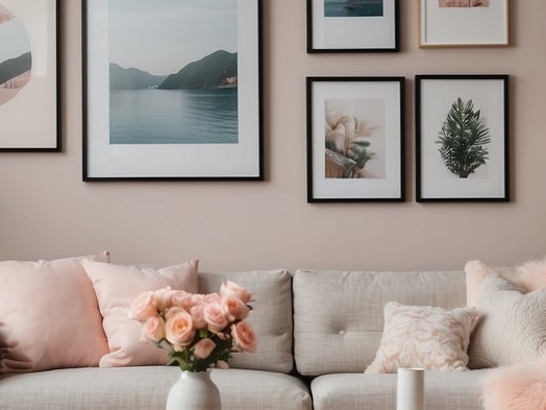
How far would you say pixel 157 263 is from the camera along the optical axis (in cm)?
419

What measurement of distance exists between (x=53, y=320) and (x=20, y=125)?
0.98 m

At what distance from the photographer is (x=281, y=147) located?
4228mm

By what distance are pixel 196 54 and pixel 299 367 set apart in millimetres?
1322

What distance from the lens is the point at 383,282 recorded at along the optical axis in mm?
3912

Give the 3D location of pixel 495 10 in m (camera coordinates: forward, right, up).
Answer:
(4.23, 0.88, 0.77)

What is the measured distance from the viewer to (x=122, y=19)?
13.8 feet

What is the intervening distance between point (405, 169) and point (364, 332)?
0.76 meters

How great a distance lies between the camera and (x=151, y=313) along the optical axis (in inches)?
100

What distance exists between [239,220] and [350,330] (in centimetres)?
69

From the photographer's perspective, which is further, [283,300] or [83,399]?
[283,300]

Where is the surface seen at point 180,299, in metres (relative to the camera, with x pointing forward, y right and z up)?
(2.56, -0.23, -0.23)

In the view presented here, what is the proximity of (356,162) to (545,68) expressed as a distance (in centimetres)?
84

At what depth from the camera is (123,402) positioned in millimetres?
3196

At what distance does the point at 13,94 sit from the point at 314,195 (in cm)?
127

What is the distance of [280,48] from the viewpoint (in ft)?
13.9

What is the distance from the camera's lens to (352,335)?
381 cm

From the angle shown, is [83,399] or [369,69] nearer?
[83,399]

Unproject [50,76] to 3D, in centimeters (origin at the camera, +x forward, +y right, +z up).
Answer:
(419, -89, 51)

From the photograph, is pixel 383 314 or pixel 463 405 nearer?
pixel 463 405

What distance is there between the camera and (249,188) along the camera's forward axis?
166 inches
